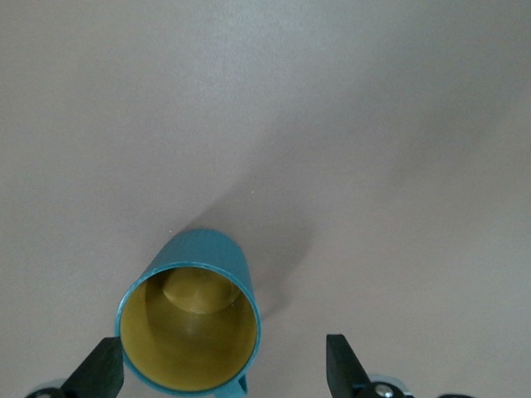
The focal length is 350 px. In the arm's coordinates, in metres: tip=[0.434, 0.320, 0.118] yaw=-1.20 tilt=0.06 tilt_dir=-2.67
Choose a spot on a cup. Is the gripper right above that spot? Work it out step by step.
Cup: pixel (188, 321)
Going straight down, the gripper lands at: (231, 264)
Gap right in the image ≈ -0.033 m
Gap up in the image ≈ -0.035 m
Image right, in the arm's axes = (cos(yaw), sin(yaw)) = (cos(-1.20), sin(-1.20)) = (0.362, -0.932)
Image up, in the arm's axes = (-sin(yaw), cos(yaw)) = (0.932, 0.362)
Move = gap right * image right + gap up * image up = -0.033 * (0.362, -0.932) + (-0.035) * (0.932, 0.362) = (-0.045, 0.018) m
Goal = tip + move = (0.434, 0.320) + (-0.045, 0.018) = (0.389, 0.338) m
Length of the move = sqrt((-0.045)^2 + 0.018^2) = 0.048 m
Lined up (within 0.02 m)? 0.048 >= 0.02, so no
